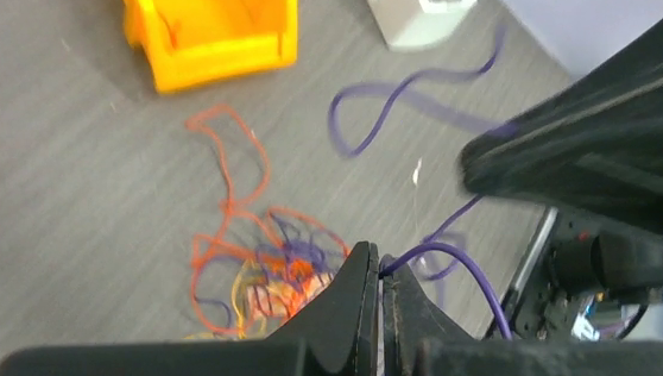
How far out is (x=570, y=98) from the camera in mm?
146

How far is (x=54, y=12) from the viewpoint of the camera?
0.418 meters

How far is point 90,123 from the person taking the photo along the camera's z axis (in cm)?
40.6

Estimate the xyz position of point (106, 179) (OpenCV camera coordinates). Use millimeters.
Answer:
(-164, -6, 399)

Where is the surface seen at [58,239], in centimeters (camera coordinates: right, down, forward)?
(-18.7, 3.6, 37.6)

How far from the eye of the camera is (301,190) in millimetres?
457

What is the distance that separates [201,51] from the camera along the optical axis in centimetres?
40.8

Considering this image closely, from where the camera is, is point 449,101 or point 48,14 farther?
point 449,101

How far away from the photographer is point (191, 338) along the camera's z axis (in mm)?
390

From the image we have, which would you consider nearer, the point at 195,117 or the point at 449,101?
the point at 195,117

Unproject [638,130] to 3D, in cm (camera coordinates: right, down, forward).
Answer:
(8.4, -1.6, 13.1)

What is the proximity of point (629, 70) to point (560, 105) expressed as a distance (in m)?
0.021

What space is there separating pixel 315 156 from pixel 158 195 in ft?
0.450

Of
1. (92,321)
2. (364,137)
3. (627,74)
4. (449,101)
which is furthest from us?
(449,101)

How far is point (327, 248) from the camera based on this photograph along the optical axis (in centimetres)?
45.1

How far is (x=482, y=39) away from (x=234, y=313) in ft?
1.390

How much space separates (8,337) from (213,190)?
0.164 m

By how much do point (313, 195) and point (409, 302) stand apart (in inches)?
14.37

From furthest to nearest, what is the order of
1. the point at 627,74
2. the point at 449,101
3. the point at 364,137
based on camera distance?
1. the point at 449,101
2. the point at 364,137
3. the point at 627,74

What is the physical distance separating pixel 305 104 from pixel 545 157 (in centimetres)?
35.5

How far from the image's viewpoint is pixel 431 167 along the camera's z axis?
52.1cm

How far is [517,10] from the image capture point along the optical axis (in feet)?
2.271

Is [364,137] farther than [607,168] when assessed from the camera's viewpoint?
Yes
